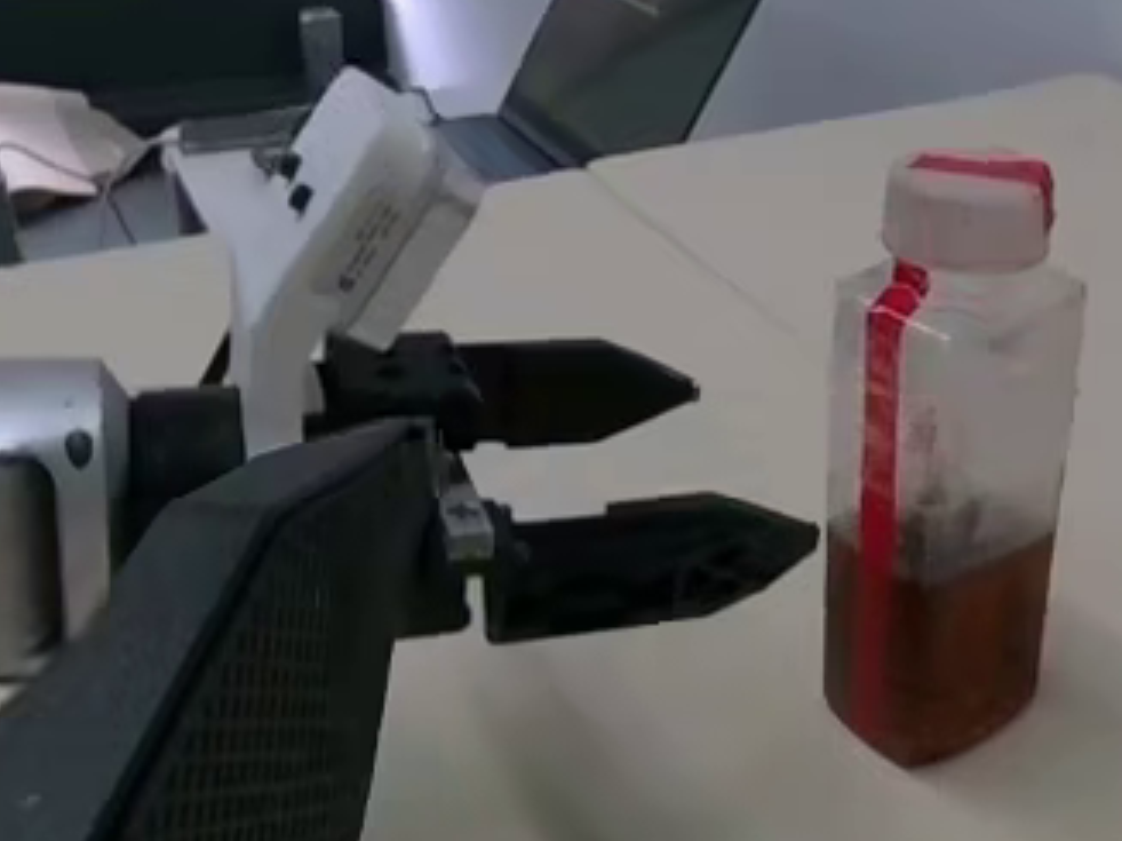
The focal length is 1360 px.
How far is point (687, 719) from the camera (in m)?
0.364
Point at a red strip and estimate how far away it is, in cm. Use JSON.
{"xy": [900, 296], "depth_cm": 30.4}
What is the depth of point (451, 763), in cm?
35.1
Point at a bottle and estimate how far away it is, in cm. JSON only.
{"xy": [962, 331], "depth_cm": 29.8}
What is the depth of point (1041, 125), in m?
0.802
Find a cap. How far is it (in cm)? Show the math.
Position in the image: (962, 211)
Opposite edges: (886, 212), (1051, 212)
Size in pixels = 1051 - 886 = 165 px
Actual size ≈ 3.6 cm
Distance from the camera = focal length × actual size / size in pixels = 1360 × 3.6 / 165 = 29.7 cm
